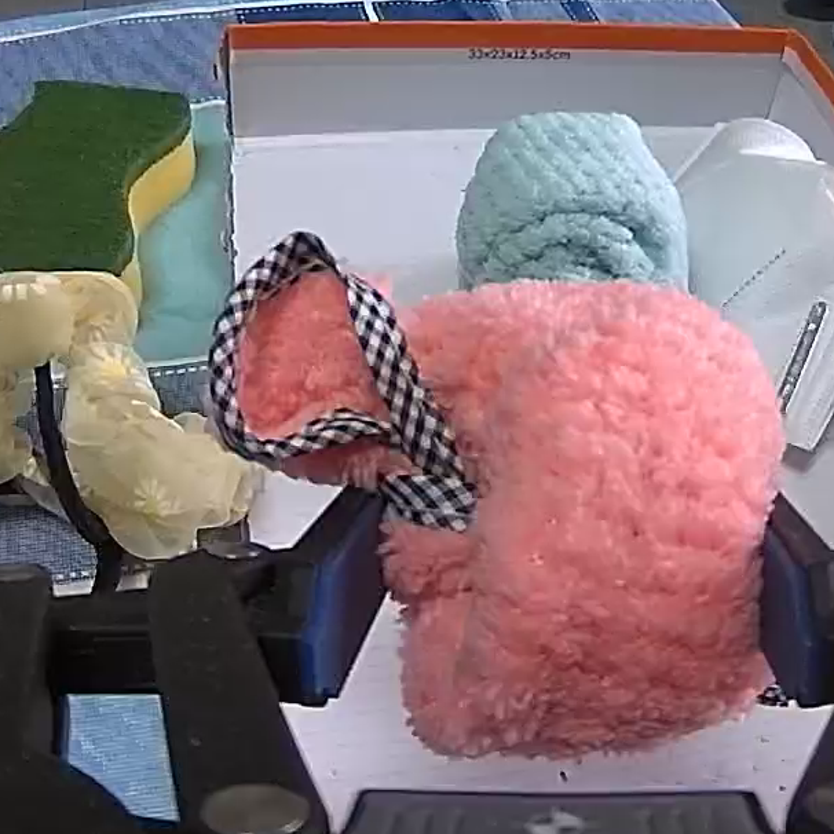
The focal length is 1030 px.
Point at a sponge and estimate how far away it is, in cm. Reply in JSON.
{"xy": [65, 191], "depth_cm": 30.5}
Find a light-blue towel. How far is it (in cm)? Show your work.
Location: (569, 197)
Edge pixels: (463, 199), (679, 201)
Size in the image = √((679 − 463)² + (201 − 199)²) = 216 px
True size ≈ 6.0 cm
Distance from the camera = focal length × true size / size in the image = 1030 × 6.0 / 216 = 28.6 cm
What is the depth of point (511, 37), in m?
0.380
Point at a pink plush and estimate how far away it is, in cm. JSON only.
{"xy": [615, 421], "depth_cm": 12.2}
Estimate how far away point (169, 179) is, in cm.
34.2
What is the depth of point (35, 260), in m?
0.283
